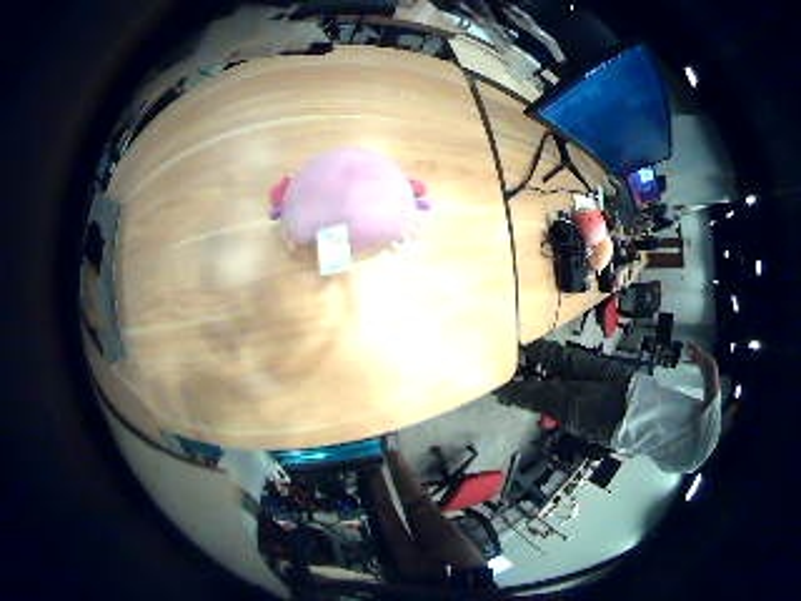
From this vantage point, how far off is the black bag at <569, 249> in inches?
15.4
